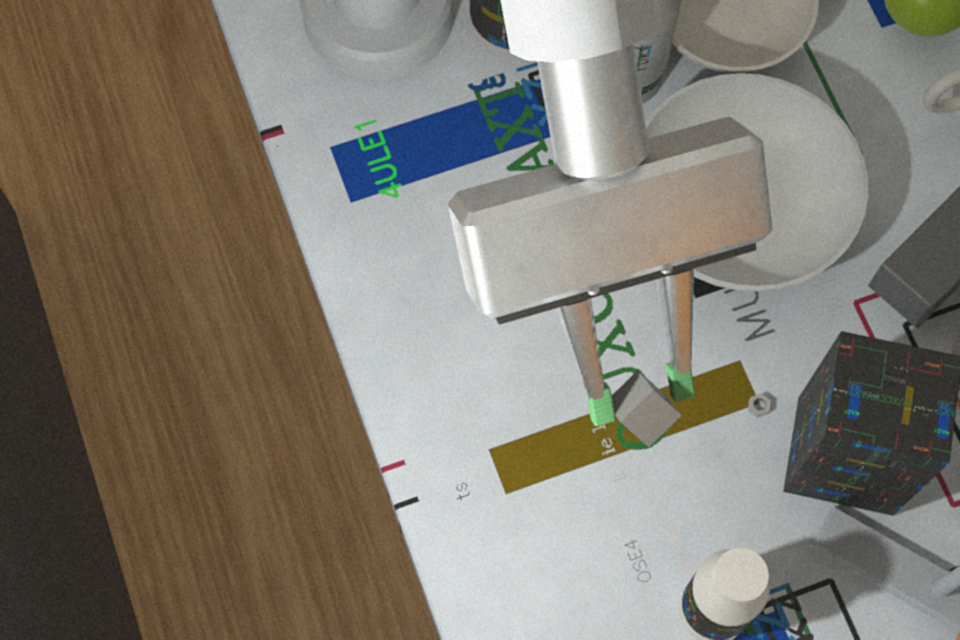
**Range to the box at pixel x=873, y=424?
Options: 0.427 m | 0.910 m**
0.910 m

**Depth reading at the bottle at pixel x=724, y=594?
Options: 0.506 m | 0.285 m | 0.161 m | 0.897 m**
0.897 m

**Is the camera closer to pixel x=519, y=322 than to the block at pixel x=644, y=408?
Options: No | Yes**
No

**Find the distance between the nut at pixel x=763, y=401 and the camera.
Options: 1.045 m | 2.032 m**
1.045 m

